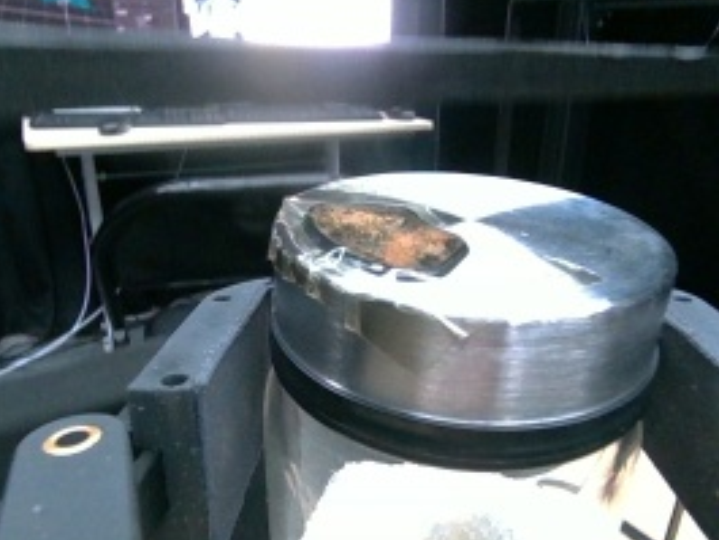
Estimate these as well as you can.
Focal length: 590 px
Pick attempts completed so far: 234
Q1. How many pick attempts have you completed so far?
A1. I've completed 234 pick attempts so far.

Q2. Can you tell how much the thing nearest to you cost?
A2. No, I can't tell its price from a photo.

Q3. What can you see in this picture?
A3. A clear container with a shiny metal lid sits between two dark gripper jaws, with a light-coloured desk holding a keyboard in the dark background.

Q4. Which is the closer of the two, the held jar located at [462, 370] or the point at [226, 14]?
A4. The held jar located at [462, 370].

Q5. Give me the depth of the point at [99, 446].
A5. ~7 centimeters.

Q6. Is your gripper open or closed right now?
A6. Its jaws are apart, with an object between them.

